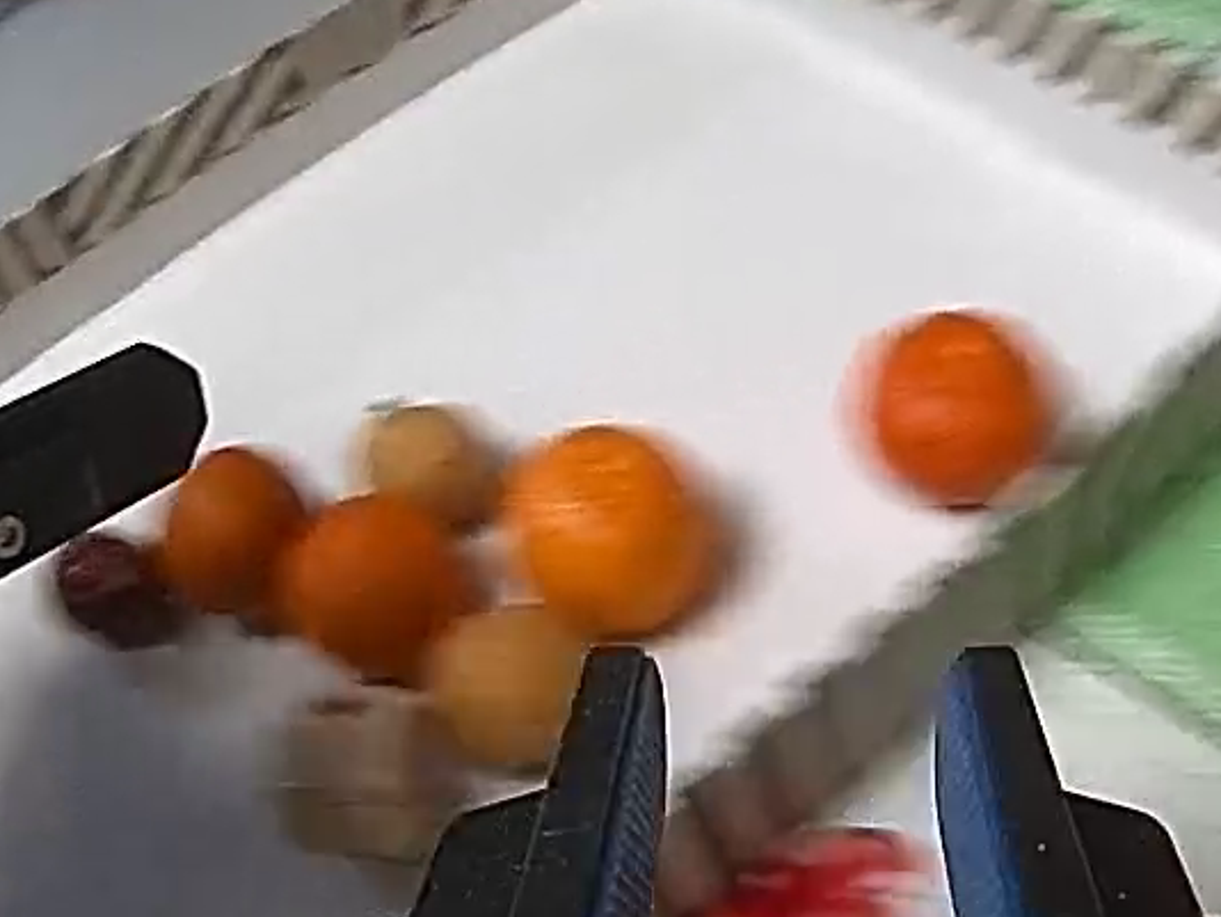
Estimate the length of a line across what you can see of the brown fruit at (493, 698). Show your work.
True size ≈ 2.5 cm
Edges: (473, 759), (525, 602)
Apparent size = √((525 − 473)² + (759 − 602)²) = 165 px
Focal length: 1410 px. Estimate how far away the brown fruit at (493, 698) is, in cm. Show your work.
Distance from the camera = focal length × true size ÷ apparent size = 1410 × 2.5 ÷ 165 = 21.4 cm
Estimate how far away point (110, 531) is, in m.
0.269
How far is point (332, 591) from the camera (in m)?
0.221
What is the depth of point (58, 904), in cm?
21.2
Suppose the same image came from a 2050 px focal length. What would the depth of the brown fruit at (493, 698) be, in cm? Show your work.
Distance from the camera = focal length × true size ÷ apparent size = 2050 × 2.5 ÷ 165 = 31.1 cm
